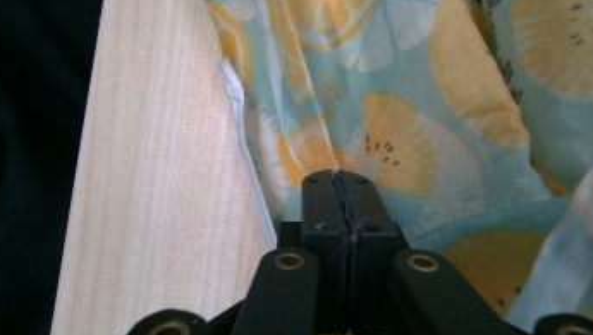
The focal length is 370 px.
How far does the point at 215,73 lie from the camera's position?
0.398 ft

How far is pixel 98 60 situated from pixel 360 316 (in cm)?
11.9

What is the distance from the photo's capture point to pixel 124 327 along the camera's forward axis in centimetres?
10.7

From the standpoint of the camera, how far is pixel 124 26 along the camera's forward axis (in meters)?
0.133

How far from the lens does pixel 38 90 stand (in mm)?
185

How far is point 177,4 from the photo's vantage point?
0.441ft

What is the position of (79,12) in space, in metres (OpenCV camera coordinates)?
(-0.116, -0.083, 0.201)

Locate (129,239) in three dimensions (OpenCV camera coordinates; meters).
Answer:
(-0.051, 0.022, 0.113)

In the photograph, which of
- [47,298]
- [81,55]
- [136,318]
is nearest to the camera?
[136,318]

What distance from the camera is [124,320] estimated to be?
107 mm

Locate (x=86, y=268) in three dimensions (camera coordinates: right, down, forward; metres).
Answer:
(-0.063, 0.031, 0.112)

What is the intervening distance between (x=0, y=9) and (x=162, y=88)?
0.137 metres

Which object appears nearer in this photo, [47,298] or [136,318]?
[136,318]

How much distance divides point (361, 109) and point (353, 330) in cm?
5.2

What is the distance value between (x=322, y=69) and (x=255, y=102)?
2.0 cm

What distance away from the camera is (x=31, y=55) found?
18.9 centimetres

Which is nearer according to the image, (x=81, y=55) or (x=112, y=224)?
(x=112, y=224)

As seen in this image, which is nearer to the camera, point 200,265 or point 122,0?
point 200,265

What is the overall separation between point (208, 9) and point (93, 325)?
10.3 centimetres

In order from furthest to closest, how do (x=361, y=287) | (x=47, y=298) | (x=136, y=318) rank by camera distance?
(x=47, y=298) → (x=136, y=318) → (x=361, y=287)

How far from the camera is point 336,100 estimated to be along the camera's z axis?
9.7 centimetres

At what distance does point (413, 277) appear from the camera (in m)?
0.064

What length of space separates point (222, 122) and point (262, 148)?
0.028m
